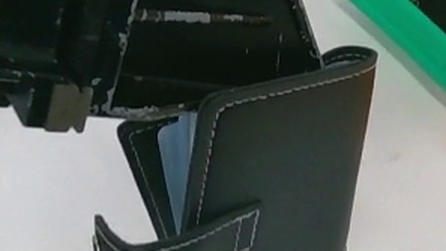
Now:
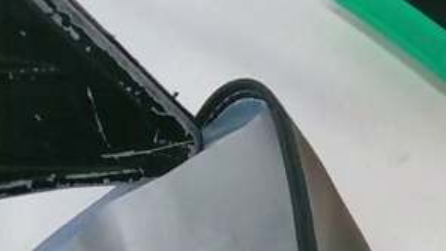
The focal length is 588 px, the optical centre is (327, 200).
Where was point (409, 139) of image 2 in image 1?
[402, 139]
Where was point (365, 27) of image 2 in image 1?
[368, 26]
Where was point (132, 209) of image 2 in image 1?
moved
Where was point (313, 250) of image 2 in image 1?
moved
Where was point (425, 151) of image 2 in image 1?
[417, 152]
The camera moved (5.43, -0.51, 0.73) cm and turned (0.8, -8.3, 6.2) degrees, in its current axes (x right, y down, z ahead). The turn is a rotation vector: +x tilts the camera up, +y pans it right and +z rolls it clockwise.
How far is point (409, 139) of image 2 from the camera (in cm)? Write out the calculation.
Same point in image 1: (402, 139)
Lens distortion: small
Corrected for the turn = (402, 139) rotated by (-0.8, 8.3, -6.2) degrees = (484, 133)
Shift in x = 484 − 409 = 75 px
Pixels from centre = 484 − 327 = 157 px
Depth = (focal length × move right − pixels from centre × move ahead) ÷ shift = (588 × 5.43 − 157 × 0.73) ÷ 75 = (3192.84 − 114.61) ÷ 75 = 3078.23 ÷ 75 = 41.0 cm
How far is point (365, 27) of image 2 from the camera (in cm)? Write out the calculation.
Same point in image 1: (368, 26)
Lens distortion: small
Corrected for the turn = (368, 26) rotated by (-0.8, 8.3, -6.2) degrees = (435, 24)
Shift in x = 435 − 365 = 70 px
Pixels from centre = 435 − 327 = 108 px
Depth = (focal length × move right − pixels from centre × move ahead) ÷ shift = (588 × 5.43 − 108 × 0.73) ÷ 70 = (3192.84 − 78.84) ÷ 70 = 3114 ÷ 70 = 44.5 cm
